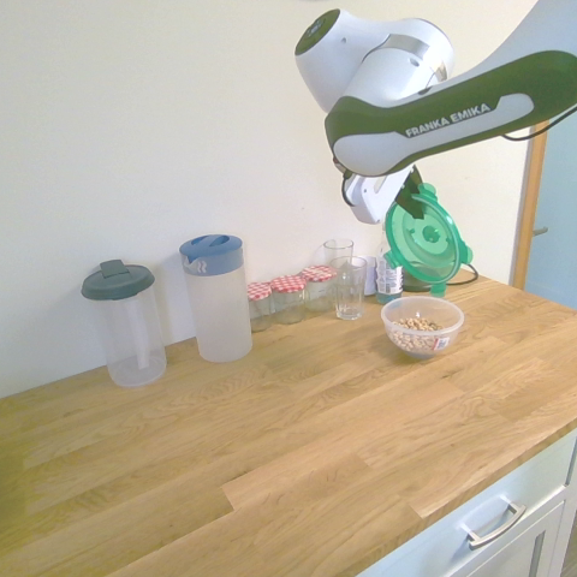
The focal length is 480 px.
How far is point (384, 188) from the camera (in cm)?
68.2
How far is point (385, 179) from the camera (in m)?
0.68
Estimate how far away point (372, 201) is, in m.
0.67
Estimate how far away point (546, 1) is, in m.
0.36
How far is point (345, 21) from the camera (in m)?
0.53
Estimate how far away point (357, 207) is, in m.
0.67
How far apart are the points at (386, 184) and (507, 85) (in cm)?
30.9
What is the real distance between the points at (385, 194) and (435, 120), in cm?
25.6
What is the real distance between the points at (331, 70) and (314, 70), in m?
0.02
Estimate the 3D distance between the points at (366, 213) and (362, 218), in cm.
1.7
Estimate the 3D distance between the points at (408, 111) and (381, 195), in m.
0.24
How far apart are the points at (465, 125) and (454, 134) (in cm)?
1.5
